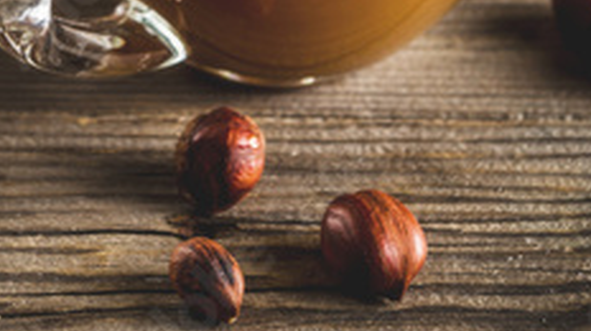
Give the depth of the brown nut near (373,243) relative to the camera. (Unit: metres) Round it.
Depth: 0.32 m.

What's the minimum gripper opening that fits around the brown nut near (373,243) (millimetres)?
Something like 19 mm.

